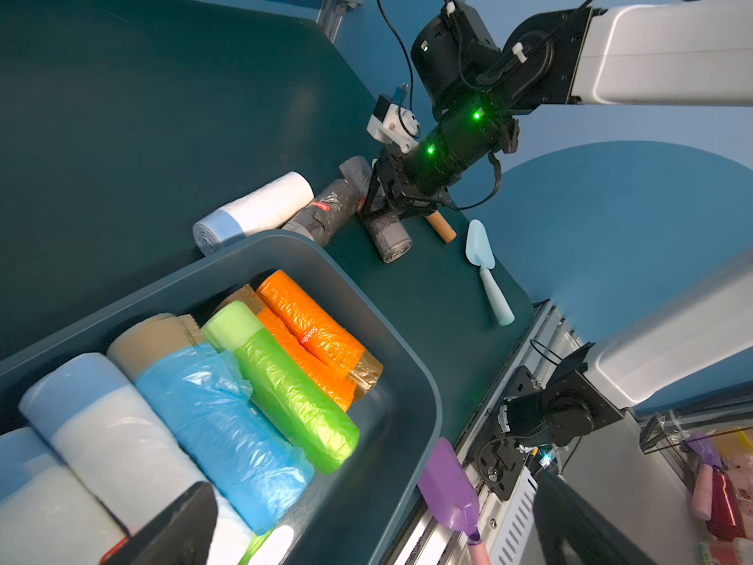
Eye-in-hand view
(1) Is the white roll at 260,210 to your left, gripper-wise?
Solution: Yes
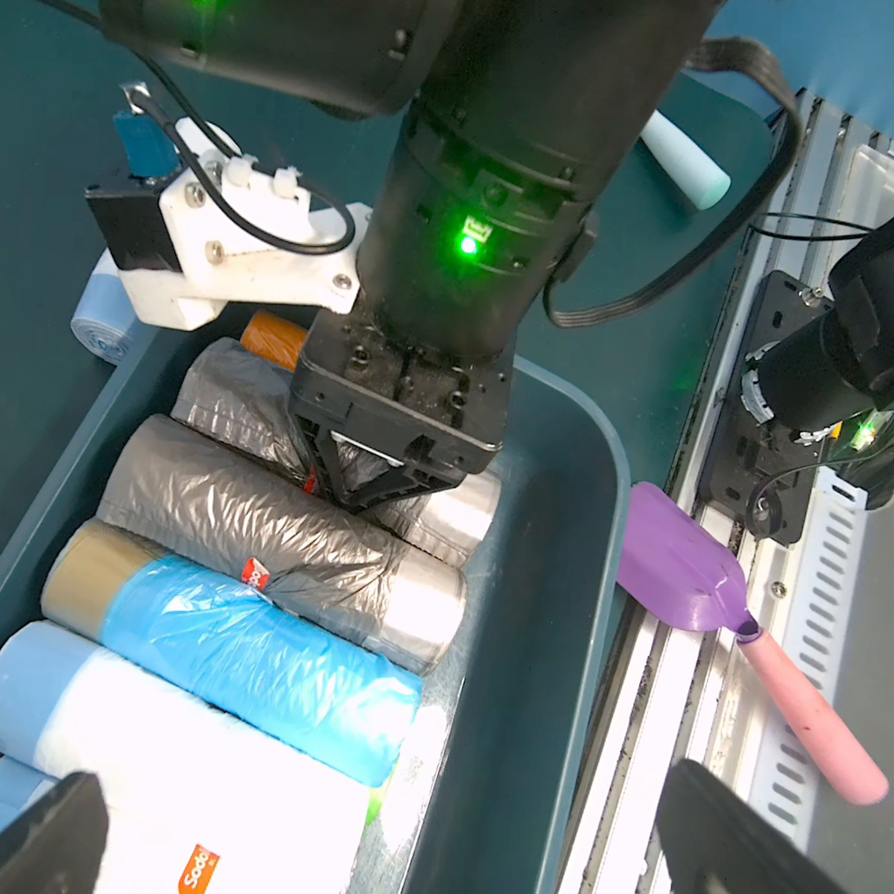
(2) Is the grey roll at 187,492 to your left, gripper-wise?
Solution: Yes
